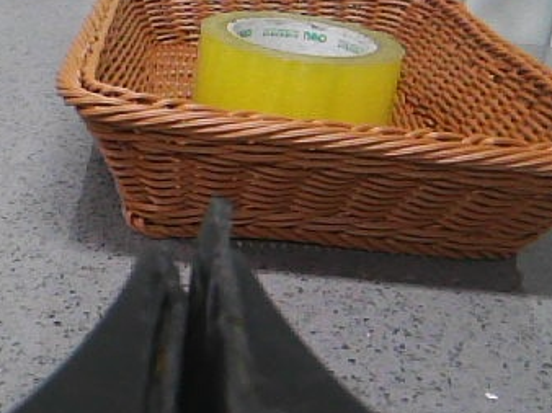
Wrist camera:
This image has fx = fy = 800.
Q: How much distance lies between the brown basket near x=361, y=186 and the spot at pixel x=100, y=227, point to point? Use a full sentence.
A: The distance separating the brown basket near x=361, y=186 and the spot at pixel x=100, y=227 is roughly 11.2 cm.
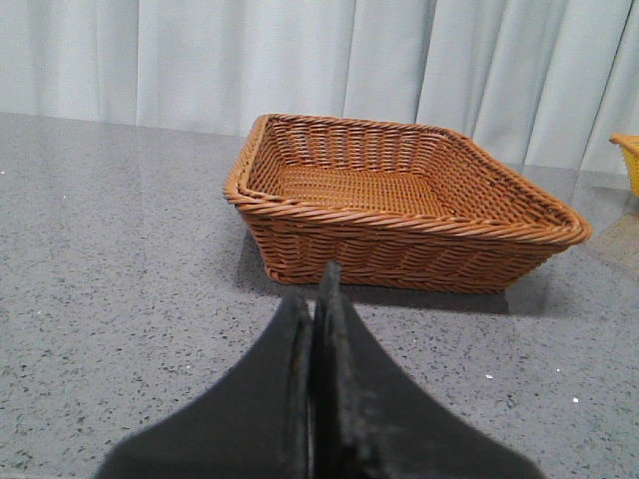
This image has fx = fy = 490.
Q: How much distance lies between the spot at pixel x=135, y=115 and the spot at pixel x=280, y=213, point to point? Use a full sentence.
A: The distance separating the spot at pixel x=135, y=115 and the spot at pixel x=280, y=213 is roughly 56.6 cm.
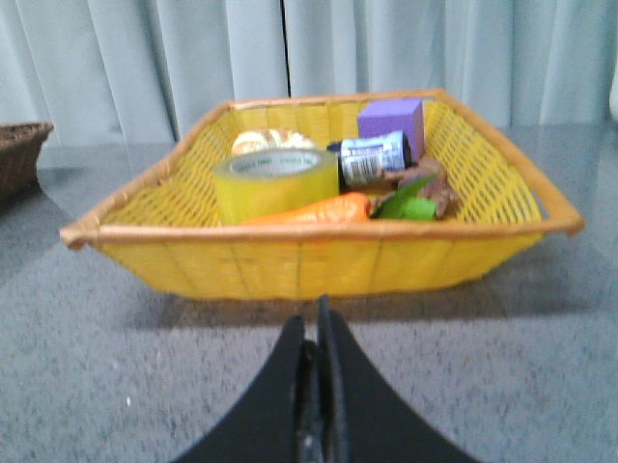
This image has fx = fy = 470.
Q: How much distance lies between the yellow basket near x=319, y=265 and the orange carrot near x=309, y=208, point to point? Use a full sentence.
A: The distance separating the yellow basket near x=319, y=265 and the orange carrot near x=309, y=208 is roughly 7.5 cm.
